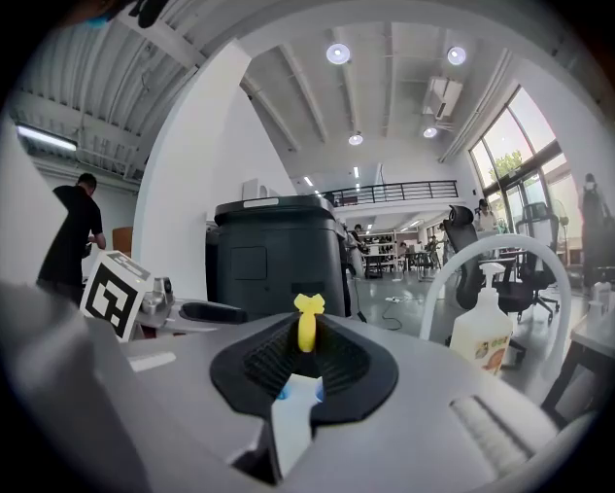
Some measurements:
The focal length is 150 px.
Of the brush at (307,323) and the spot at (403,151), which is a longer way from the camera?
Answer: Comparing the brush at (307,323) with the spot at (403,151), the object at greater depth is the spot at (403,151).
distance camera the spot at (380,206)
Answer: From the lens, the spot at (380,206) is about 5.19 m away.
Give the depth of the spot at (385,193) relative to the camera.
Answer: The camera is separated from the spot at (385,193) by 5.17 m.
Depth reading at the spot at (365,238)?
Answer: The spot at (365,238) is at a depth of 5.68 m.
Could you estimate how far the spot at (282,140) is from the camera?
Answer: Relative to the camera, the spot at (282,140) sits at a depth of 5.17 m.
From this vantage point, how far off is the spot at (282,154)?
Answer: From the viewpoint of this photo, the spot at (282,154) is 5.80 m away.
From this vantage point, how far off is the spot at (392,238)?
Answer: The distance between the lens and the spot at (392,238) is 5.28 m.
